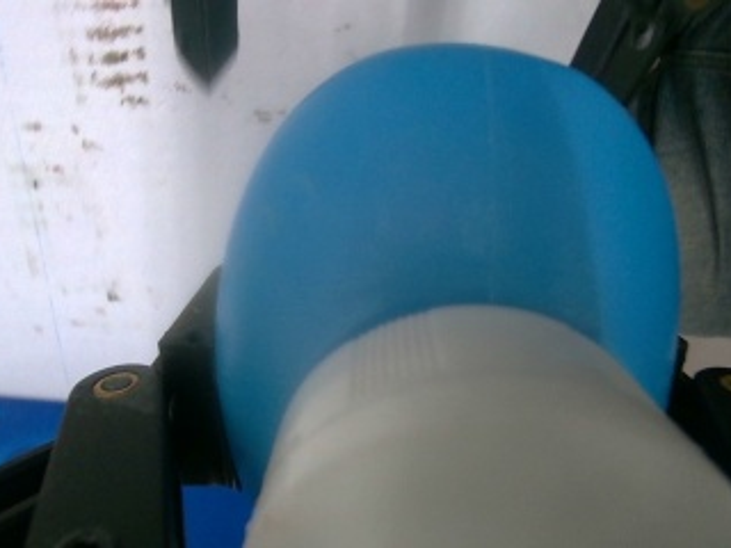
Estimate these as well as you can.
Q1. For this image, determine the depth of pixel (190, 28). In meters, please.
A1. 0.126 metres

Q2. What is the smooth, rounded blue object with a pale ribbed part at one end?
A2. Apparently a plastic bottle

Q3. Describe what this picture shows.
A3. A rounded blue object with a pale, ribbed cap-like part is seen close up between black gripper parts, with a marked white surface, a patch of blue and some greyish fabric behind it.

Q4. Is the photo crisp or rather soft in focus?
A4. Rather soft and slightly blurry

Q5. Compare pixel (695, 156) with pixel (215, 428): which one is closer to the camera?
A5. Pixel (215, 428)

Q6. What's the camera's distance to the ribbed pale cap at pixel (505, 446)? In meters, please.
A6. 0.054 metres

